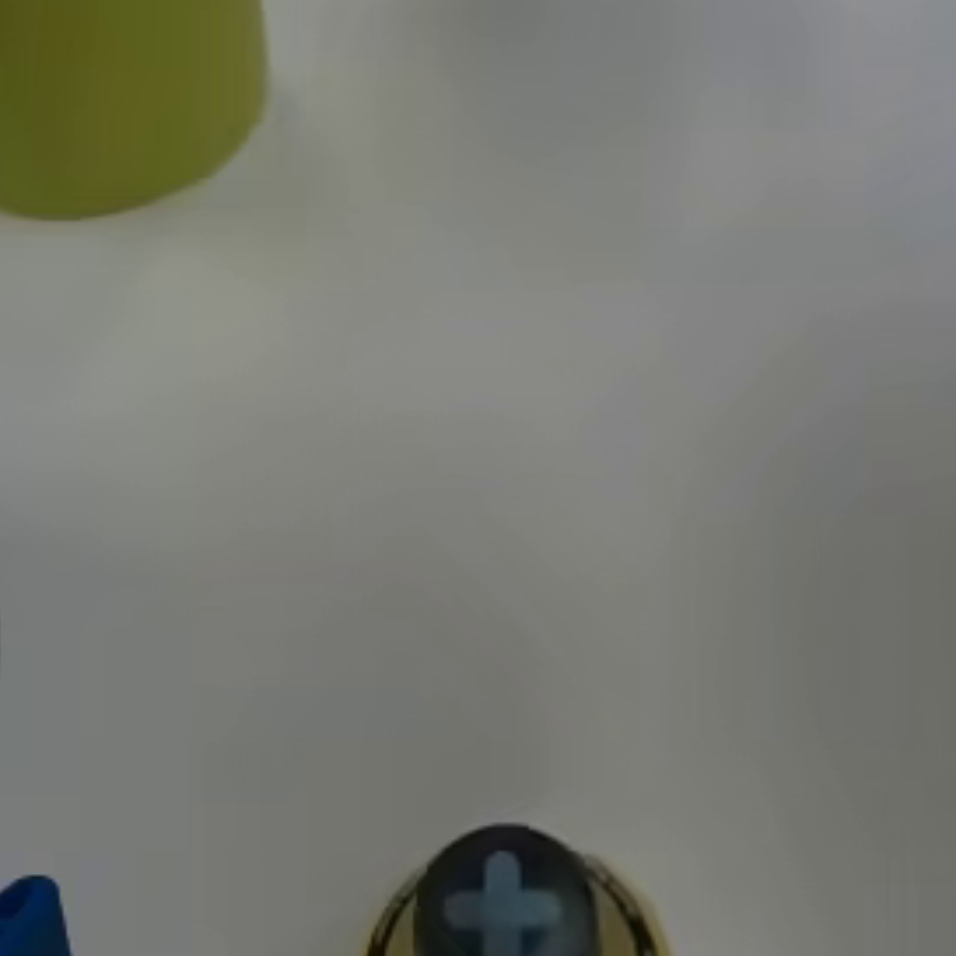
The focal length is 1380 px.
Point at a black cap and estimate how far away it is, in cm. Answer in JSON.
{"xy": [495, 929], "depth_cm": 21.5}
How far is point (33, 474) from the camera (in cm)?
51.2
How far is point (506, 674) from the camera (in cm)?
46.8
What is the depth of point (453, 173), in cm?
59.8
